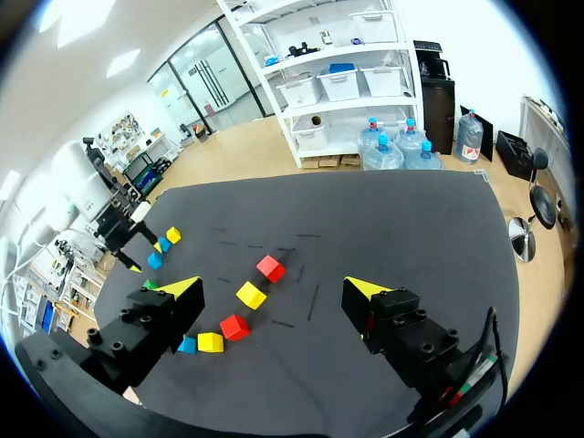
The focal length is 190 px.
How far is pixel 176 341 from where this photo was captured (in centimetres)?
6.4

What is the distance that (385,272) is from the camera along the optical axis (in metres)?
0.243

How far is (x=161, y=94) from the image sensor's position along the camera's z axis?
11.975ft

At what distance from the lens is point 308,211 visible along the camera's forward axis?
1.259 feet

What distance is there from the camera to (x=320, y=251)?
1.027ft

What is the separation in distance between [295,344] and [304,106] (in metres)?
1.515

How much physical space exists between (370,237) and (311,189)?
181 mm

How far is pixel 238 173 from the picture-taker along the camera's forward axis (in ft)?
7.365

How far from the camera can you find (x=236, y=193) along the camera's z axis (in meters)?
0.528

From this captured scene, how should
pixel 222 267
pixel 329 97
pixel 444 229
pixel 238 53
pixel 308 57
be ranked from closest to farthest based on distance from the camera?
pixel 444 229 → pixel 222 267 → pixel 308 57 → pixel 329 97 → pixel 238 53

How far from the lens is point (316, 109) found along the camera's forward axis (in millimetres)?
1274

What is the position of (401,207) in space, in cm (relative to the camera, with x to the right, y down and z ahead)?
(22.2, -0.9, 30.1)

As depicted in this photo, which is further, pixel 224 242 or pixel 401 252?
pixel 224 242

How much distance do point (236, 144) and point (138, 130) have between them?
3156 mm

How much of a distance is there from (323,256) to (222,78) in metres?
4.147

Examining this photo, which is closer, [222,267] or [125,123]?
[222,267]

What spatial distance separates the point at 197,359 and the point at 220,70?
4.263m

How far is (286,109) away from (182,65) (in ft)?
11.981

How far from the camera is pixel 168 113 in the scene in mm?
4124

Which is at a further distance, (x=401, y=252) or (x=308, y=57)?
(x=308, y=57)

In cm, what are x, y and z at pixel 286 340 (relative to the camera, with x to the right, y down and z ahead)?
(1.0, 18.3, 23.0)

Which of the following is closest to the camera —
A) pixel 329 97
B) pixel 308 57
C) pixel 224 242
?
pixel 224 242

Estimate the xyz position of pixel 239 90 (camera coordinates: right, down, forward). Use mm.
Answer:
(-796, -2445, 3257)
